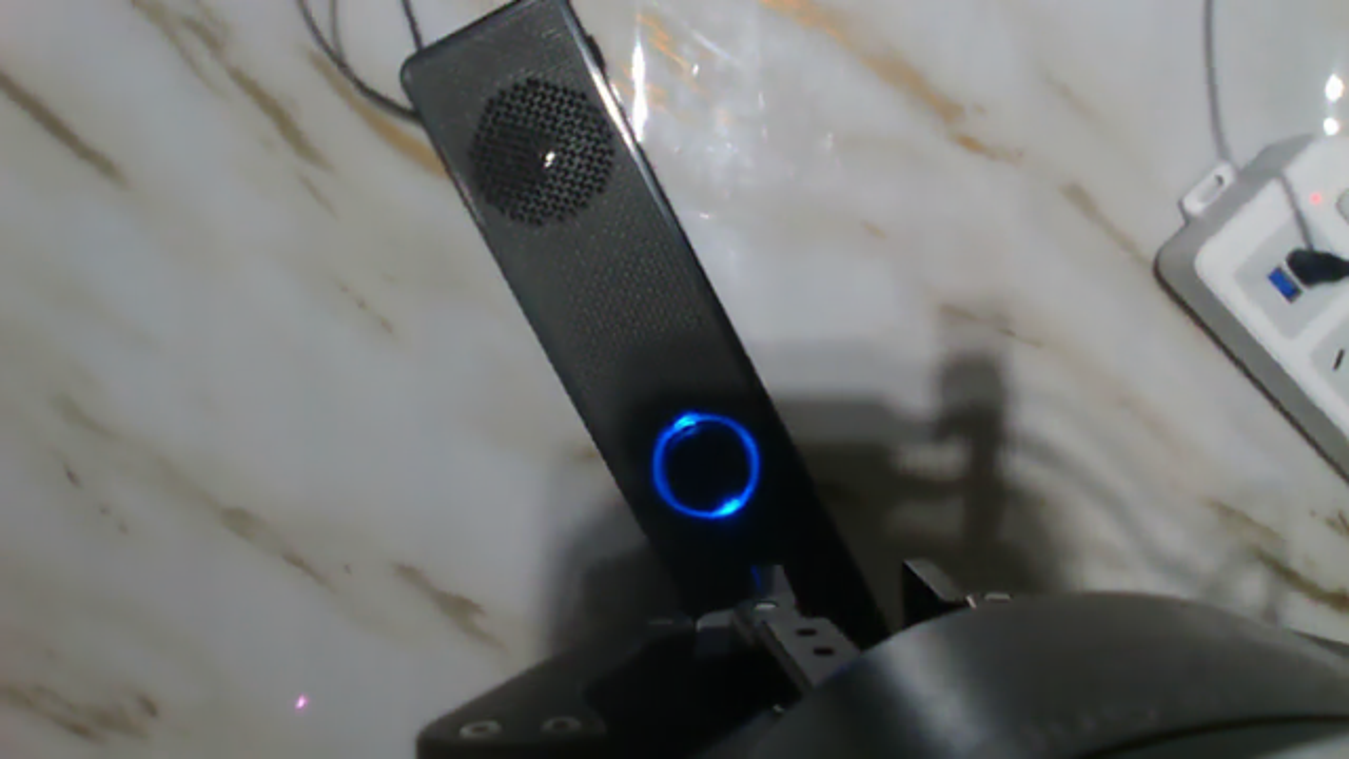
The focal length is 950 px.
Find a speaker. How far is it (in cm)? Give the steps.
Position in the image: (509, 85)
Endpoints: (566, 386), (722, 308)
Size in pixels = sqrt((722 - 566)^2 + (386 - 308)^2) = 174 px
Actual size ≈ 5.8 cm
Distance from the camera = focal length * actual size / size in pixels = 950 * 5.8 / 174 = 31.7 cm
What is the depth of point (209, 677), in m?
0.383
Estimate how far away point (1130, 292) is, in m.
0.370
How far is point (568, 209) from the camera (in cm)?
30.8
